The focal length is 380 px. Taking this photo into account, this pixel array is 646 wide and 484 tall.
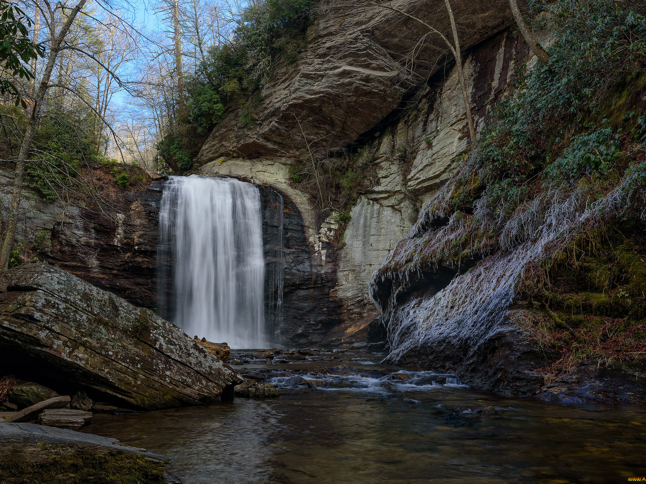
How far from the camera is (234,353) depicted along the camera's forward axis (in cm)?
1057

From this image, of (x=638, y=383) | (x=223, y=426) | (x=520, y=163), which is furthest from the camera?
(x=520, y=163)

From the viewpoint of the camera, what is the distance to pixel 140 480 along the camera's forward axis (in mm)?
2305

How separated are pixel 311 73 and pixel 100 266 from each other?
34.8ft

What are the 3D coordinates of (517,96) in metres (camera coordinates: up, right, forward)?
(3.74, 4.99, 9.97)

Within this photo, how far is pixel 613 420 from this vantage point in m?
3.66

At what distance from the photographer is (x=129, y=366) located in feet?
13.8

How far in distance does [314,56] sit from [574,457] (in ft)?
50.5

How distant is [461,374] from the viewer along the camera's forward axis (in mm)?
6244

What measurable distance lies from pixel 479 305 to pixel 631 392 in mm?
2349

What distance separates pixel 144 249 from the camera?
13.6m

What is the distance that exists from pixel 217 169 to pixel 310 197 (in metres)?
4.74

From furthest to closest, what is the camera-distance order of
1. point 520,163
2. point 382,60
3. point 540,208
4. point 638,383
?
point 382,60 > point 520,163 > point 540,208 > point 638,383

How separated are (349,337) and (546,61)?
32.0ft

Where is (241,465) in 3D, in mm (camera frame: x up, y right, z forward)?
(-1567, -574, 2686)

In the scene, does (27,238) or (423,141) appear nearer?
(27,238)

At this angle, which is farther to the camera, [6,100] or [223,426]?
[6,100]

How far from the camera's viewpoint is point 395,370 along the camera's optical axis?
7.34m

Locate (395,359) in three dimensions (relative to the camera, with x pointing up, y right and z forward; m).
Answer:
(-2.52, 1.54, 8.23)

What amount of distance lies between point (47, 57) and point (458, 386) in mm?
9264

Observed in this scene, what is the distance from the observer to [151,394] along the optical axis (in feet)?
14.1

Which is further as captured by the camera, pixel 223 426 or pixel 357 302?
pixel 357 302

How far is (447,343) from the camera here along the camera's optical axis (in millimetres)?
6959
